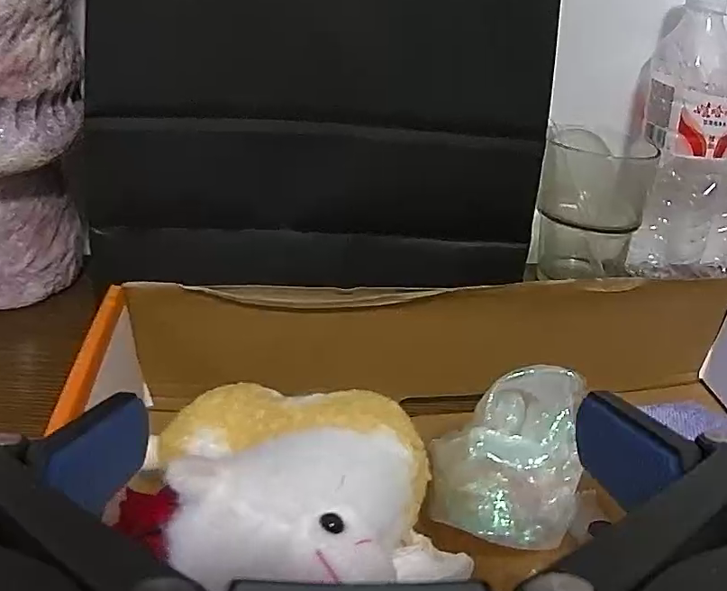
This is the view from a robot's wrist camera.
From the camera's point of view, is pixel [430, 202] more than 24 inches away?
A) No B) Yes
A

Find the distance between pixel [27, 279] and the plush toy located at [294, 484].
A) 30.0 inches B) 18.8 inches C) 7.4 inches D) 11.8 inches
D

How far away does the plush toy located at [294, 484] sit from the point where this was shot?
A) 11.9 inches B) 6.9 inches
B

Say whether pixel [27, 279] sits closer to the lens than pixel [25, 7] does.
A) Yes B) No
B

How far is pixel [702, 428] from where the picture was taken?
A) 21.1 inches B) 11.5 inches
B

